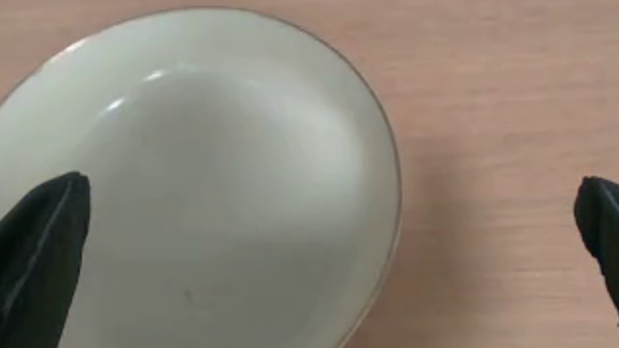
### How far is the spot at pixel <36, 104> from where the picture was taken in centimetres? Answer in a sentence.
Measured from the camera, the spot at pixel <36, 104> is 21.7 cm away.

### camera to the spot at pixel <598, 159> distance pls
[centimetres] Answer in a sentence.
The camera depth at the spot at pixel <598, 159> is 19.8 cm.

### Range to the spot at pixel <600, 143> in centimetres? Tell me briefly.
The spot at pixel <600, 143> sits 20.1 cm from the camera.

